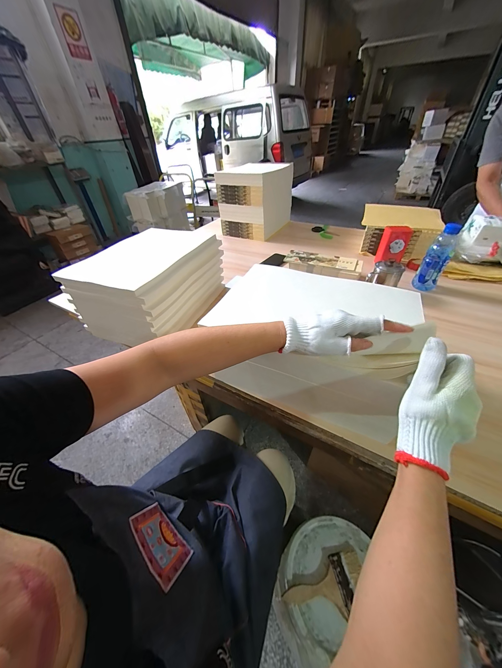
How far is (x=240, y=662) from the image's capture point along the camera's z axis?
32.3 centimetres

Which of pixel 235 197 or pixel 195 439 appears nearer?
pixel 195 439

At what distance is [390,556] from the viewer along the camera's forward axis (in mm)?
222

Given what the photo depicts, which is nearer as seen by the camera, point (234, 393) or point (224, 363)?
point (224, 363)

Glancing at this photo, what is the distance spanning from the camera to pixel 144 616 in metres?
0.19

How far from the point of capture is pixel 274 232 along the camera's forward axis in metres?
1.27

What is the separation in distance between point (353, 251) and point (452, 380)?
0.92m

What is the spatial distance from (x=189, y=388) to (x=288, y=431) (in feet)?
2.11

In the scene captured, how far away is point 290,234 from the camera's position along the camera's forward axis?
1239mm

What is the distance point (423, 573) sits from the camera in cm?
20.4

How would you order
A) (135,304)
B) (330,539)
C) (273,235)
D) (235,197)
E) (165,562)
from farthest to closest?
(273,235) → (235,197) → (330,539) → (135,304) → (165,562)

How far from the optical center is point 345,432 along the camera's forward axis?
437 mm

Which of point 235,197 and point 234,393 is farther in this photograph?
point 235,197

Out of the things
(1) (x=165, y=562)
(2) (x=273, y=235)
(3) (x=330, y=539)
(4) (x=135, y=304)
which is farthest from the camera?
(2) (x=273, y=235)

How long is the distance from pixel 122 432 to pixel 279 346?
1331 millimetres

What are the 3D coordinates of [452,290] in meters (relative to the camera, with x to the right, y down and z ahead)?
(0.696, -0.150, 0.782)

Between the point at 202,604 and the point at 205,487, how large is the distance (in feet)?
1.01

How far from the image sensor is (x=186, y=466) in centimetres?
54.3

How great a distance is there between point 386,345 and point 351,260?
624mm

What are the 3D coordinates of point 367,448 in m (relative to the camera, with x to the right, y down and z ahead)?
(0.217, 0.215, 0.424)

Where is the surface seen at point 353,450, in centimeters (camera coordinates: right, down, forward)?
(20.1, 22.9, 44.5)

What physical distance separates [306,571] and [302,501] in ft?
1.70

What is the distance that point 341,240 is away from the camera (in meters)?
1.13
